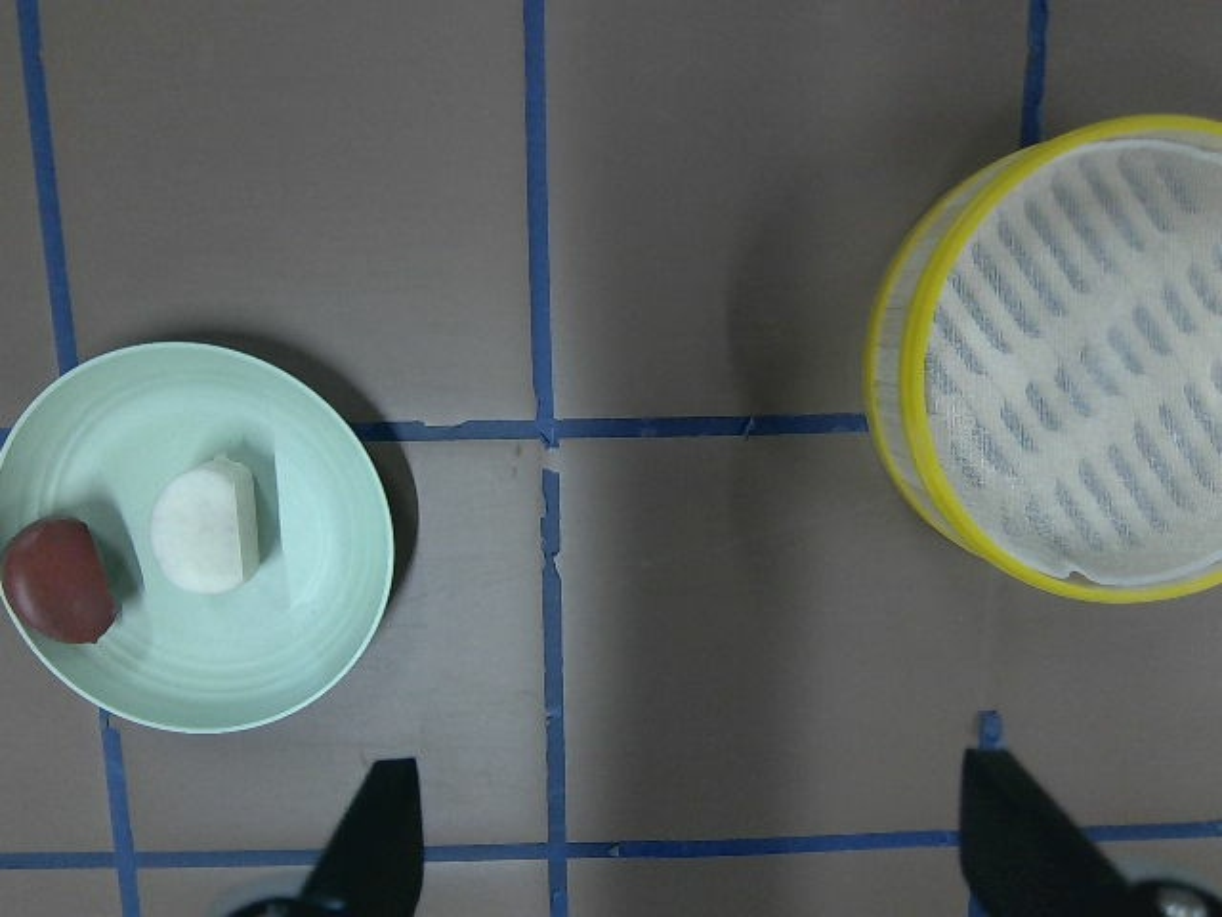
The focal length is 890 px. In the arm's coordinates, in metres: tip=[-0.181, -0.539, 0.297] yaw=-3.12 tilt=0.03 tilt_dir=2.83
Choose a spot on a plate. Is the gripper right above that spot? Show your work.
Plate: at (235, 660)
Where the gripper would land: (626, 498)
Offset right in the image ≈ -0.211 m
Offset up in the image ≈ -0.080 m
Image right, in the arm's axes = (cos(yaw), sin(yaw)) = (cos(-3.12), sin(-3.12)) = (-1.000, -0.022)
Image up, in the arm's axes = (-sin(yaw), cos(yaw)) = (0.022, -1.000)
Move = offset right × image right + offset up × image up = -0.211 × (-1.000, -0.022) + (-0.080) × (0.022, -1.000) = (0.209, 0.085) m
Target = tip + move = (-0.181, -0.539) + (0.209, 0.085) = (0.028, -0.454) m
Distance to move = √(0.209² + 0.085²) = 0.226 m
Lined up (within 0.02 m)? 0.226 ≥ 0.02, so no
